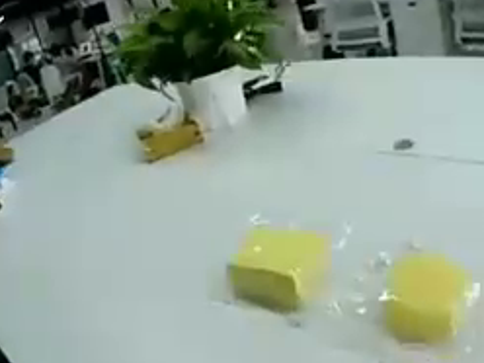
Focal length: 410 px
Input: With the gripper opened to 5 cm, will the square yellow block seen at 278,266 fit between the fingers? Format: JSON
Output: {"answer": false}
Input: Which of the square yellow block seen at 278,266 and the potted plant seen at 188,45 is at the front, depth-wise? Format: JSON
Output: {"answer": "square yellow block"}
